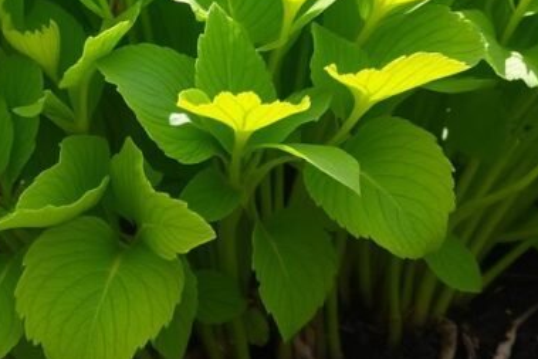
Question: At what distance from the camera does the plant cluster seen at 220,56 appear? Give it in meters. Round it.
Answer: The plant cluster seen at 220,56 sits about 0.66 meters away.

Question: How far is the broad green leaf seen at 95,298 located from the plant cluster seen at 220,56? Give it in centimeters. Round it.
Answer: ~10 centimeters

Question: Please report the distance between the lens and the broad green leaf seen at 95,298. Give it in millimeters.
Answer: Roughly 654 millimeters from the viewpoint.

